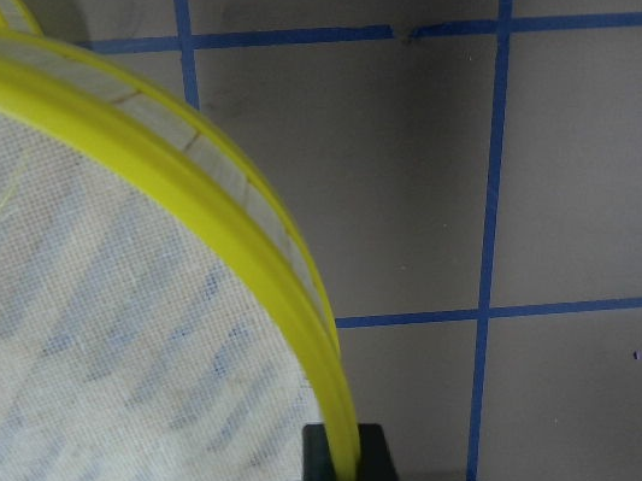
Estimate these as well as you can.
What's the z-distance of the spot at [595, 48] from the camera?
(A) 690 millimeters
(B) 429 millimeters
(B) 429 millimeters
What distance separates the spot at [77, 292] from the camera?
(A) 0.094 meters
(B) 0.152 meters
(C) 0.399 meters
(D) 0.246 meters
(B) 0.152 meters
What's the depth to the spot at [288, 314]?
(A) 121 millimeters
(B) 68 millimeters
(A) 121 millimeters
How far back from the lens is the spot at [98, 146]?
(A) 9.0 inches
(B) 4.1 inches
(B) 4.1 inches
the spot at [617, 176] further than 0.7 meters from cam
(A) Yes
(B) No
(B) No
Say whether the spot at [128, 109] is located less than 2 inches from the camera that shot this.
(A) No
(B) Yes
(A) No
